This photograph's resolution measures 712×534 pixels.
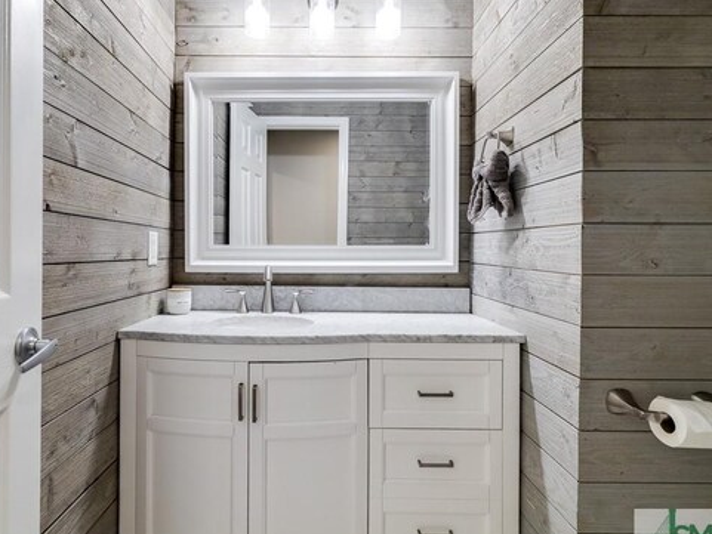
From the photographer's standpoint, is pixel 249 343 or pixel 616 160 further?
pixel 249 343

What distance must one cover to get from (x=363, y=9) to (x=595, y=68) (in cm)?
115

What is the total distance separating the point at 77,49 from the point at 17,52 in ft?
1.59

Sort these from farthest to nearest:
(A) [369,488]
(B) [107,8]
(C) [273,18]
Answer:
(C) [273,18], (A) [369,488], (B) [107,8]

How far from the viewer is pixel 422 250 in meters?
2.03

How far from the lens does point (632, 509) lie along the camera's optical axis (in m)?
1.21

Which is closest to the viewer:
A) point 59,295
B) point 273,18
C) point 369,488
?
point 59,295

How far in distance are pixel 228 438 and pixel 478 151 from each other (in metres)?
1.44

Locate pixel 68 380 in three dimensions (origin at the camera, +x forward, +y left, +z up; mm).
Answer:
(1110, 720, -286)

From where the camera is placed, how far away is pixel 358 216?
6.59 ft

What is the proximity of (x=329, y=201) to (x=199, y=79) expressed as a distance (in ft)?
2.46

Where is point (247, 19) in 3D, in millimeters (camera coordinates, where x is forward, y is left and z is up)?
(1839, 443, 1005)

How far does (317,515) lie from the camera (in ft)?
4.76

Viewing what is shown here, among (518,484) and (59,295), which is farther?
(518,484)

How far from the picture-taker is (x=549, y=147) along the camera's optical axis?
1313 millimetres

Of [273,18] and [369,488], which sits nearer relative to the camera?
[369,488]

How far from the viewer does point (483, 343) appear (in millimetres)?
1507

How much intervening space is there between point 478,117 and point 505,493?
1.38 m

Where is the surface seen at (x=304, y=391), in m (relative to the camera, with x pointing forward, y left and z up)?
(1.43, 0.16, -0.38)

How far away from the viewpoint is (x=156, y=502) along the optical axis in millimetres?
1424

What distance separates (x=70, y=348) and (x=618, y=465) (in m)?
1.37

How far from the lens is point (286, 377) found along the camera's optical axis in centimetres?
142

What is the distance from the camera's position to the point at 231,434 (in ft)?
4.59
